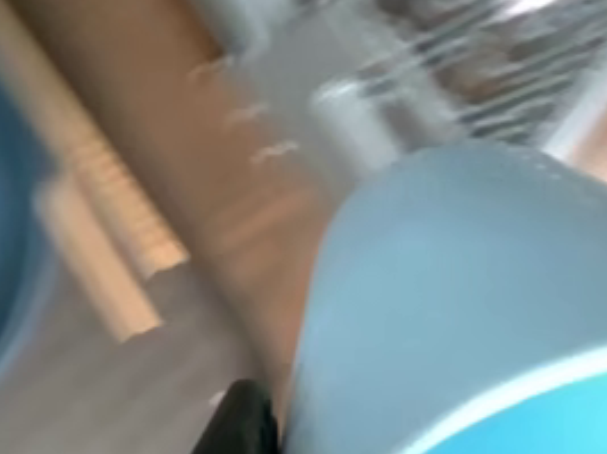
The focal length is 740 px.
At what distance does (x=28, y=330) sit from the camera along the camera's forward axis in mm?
311

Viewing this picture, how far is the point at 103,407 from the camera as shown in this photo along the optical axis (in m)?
0.32

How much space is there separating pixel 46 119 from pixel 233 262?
113 mm

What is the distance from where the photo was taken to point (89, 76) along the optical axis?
0.34 m

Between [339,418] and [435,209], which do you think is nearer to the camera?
[339,418]

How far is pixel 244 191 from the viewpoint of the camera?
381 mm

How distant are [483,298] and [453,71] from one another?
0.40 metres

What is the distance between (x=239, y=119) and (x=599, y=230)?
12.36 inches

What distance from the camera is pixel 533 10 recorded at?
0.49 m

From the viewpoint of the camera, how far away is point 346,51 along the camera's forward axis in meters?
0.32

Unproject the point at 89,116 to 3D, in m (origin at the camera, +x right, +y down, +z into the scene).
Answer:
(-0.100, -0.052, 0.341)

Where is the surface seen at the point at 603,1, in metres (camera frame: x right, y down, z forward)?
(0.227, -0.172, 0.549)

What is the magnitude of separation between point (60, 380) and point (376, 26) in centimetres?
20.1

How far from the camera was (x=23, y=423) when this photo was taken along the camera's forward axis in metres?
0.30

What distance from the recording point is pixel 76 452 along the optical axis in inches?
12.41

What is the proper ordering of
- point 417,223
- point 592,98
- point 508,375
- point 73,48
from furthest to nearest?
point 592,98, point 73,48, point 417,223, point 508,375

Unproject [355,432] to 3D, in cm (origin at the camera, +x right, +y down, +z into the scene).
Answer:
(0.5, 1.9, 7.0)

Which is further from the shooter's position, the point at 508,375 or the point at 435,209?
the point at 435,209

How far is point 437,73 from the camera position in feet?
1.47

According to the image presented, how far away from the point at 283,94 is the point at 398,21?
11.4cm

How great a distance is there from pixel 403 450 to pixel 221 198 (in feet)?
1.04

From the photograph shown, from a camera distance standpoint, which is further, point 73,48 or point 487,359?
point 73,48

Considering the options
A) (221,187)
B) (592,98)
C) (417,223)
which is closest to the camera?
(417,223)
